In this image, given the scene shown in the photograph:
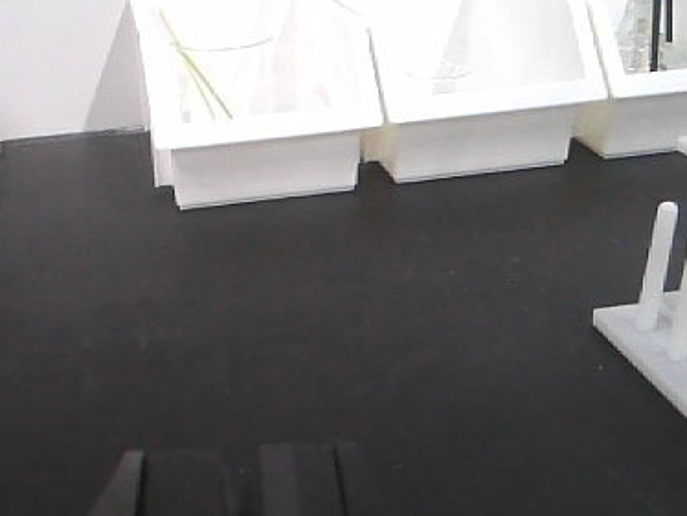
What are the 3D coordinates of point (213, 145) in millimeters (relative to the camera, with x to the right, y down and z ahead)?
(-86, -75, 593)

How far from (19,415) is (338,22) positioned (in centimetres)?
38.9

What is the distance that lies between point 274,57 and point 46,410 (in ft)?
1.515

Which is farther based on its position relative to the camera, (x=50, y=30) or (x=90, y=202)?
(x=50, y=30)

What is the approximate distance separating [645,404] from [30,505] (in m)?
0.270

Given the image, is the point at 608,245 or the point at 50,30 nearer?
the point at 608,245

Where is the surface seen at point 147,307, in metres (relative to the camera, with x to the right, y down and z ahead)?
(-0.111, 0.028, 0.501)

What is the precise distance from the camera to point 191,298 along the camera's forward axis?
510 mm

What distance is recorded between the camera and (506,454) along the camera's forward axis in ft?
1.266

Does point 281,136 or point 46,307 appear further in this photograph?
point 281,136

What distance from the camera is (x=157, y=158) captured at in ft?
2.162

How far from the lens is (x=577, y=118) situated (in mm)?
717

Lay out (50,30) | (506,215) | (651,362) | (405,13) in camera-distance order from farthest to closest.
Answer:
(405,13), (50,30), (506,215), (651,362)

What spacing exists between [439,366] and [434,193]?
0.723 feet

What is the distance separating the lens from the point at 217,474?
4.19 inches

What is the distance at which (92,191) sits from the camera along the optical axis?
2.171ft

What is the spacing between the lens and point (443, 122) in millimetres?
641

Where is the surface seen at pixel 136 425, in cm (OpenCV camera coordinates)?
(-9.4, 7.6, 40.1)

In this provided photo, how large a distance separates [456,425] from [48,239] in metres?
0.320

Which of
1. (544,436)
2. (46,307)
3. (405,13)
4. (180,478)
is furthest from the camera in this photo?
(405,13)

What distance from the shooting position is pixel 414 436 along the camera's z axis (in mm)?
397

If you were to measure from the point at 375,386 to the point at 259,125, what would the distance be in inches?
9.28

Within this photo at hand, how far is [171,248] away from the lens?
573 millimetres
